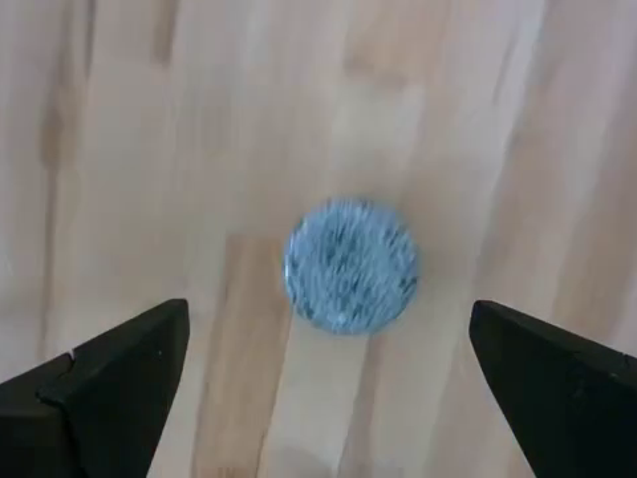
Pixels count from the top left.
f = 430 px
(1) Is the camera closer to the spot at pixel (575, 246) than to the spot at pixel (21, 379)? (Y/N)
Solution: N.
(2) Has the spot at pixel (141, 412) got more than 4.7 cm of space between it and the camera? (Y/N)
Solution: Y.
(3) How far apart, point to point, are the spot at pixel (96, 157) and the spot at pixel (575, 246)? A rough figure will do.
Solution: Approx. 26 cm.
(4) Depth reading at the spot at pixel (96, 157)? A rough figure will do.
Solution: Approx. 23 cm.
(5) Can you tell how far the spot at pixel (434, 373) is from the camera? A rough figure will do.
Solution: Approx. 24 cm.
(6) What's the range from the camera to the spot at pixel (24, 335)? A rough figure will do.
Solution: Approx. 24 cm.
